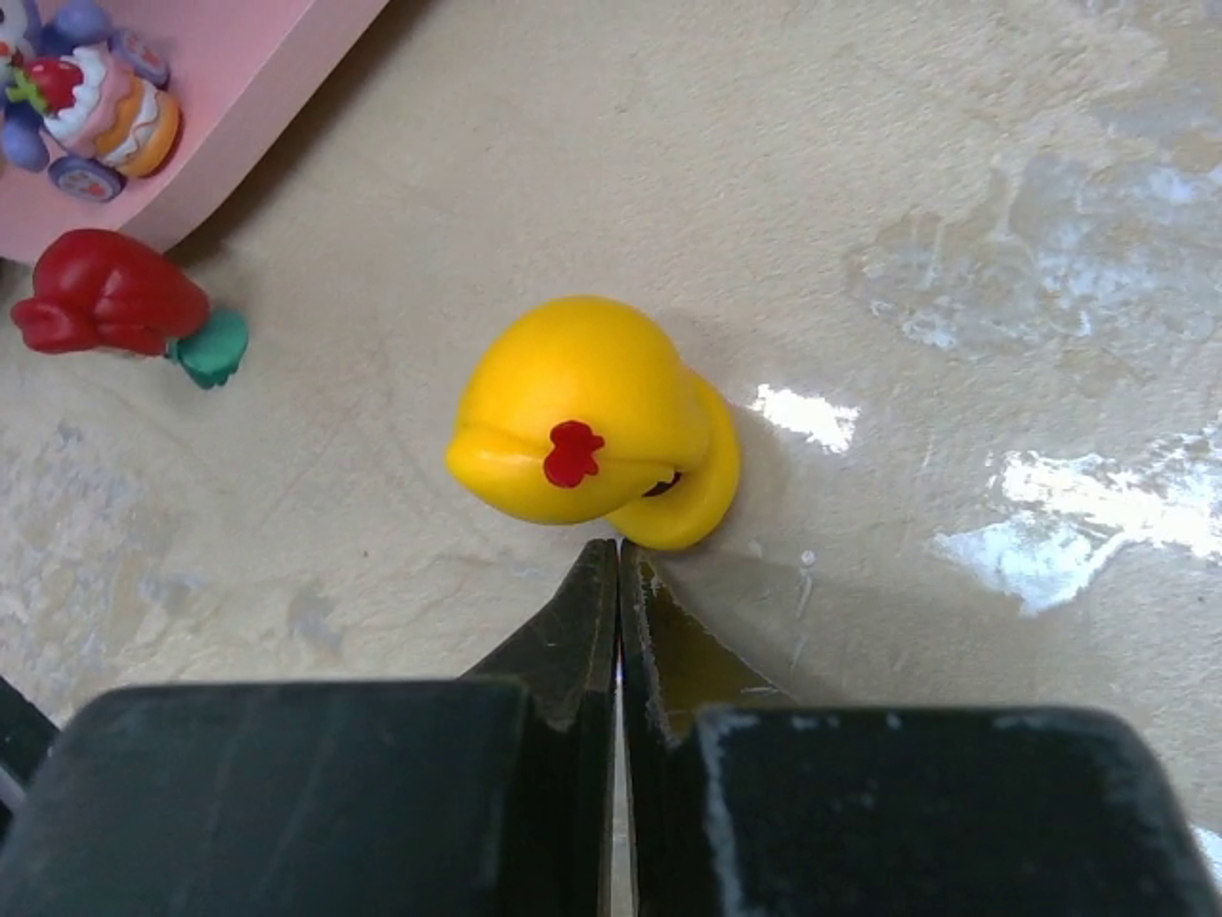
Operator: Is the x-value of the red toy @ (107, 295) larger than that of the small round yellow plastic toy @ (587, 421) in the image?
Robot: no
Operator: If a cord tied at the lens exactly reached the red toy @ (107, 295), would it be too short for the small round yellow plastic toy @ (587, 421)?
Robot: no
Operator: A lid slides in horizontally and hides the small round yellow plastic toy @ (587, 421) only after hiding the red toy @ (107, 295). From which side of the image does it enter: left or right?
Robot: left
